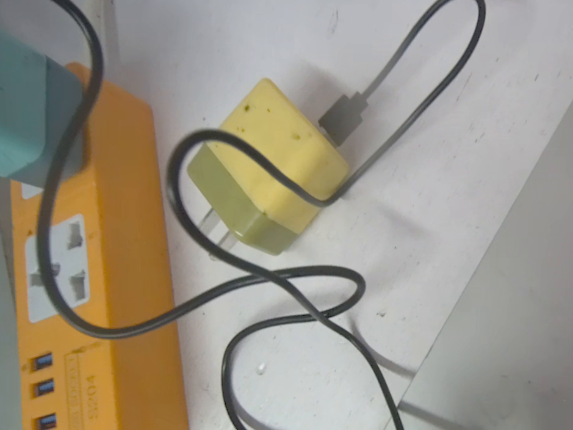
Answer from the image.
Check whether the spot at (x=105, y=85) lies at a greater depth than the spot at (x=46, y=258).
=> yes
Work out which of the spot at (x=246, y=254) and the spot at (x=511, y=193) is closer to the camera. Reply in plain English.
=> The nearer to the camera, of the spot at (x=246, y=254) and the spot at (x=511, y=193), is the spot at (x=511, y=193).
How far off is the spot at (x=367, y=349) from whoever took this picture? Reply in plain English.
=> The range from the camera to the spot at (x=367, y=349) is 5.4 inches.
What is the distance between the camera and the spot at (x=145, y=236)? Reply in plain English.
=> The z-distance from the camera to the spot at (x=145, y=236) is 7.4 inches.
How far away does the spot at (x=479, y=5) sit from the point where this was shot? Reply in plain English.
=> Looking through the camera, the spot at (x=479, y=5) is about 6.0 inches away.
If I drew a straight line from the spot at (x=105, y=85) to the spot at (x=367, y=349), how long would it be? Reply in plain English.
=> The vector from the spot at (x=105, y=85) to the spot at (x=367, y=349) has a length of 6.1 inches.
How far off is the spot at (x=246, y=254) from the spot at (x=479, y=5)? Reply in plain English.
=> Straight-line distance, the spot at (x=479, y=5) to the spot at (x=246, y=254): 4.9 inches.
